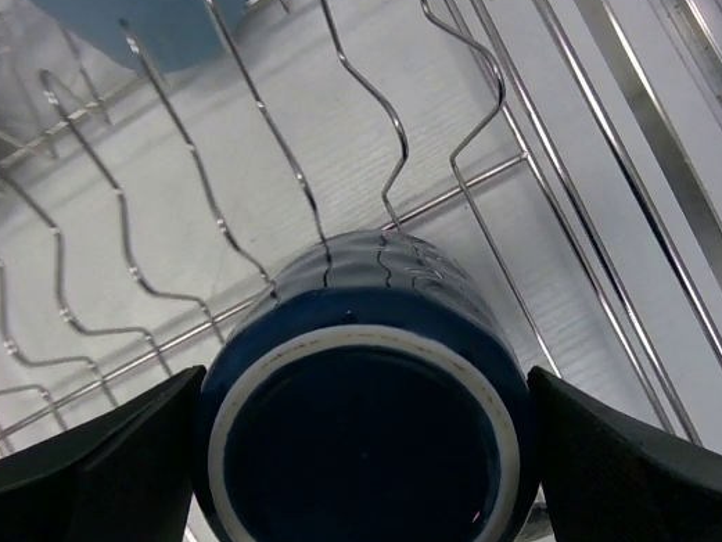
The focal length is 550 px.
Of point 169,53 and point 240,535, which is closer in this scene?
point 240,535

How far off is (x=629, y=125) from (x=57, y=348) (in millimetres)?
294

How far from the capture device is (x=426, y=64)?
0.801ft

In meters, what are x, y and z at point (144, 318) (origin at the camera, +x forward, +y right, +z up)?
(0.271, -0.108, -0.024)

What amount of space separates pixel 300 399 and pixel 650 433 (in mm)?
65

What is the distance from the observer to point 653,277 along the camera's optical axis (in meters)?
0.236

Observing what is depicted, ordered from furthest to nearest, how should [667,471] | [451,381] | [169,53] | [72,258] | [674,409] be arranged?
[72,258] → [674,409] → [169,53] → [451,381] → [667,471]

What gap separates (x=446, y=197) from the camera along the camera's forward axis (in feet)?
0.809

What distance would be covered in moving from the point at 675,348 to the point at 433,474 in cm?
17.9

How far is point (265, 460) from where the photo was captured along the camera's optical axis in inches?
4.38

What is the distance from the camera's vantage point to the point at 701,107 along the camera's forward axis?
0.230 m

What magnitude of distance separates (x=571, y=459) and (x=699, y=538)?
0.042 meters

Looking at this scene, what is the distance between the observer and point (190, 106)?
261 mm

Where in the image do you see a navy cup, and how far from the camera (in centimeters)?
[366, 458], 10.9 centimeters

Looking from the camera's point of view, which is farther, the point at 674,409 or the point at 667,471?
the point at 674,409

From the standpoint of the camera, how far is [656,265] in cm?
23.5

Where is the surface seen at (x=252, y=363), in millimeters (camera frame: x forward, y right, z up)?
(109, -22, -19)

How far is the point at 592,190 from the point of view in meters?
0.237
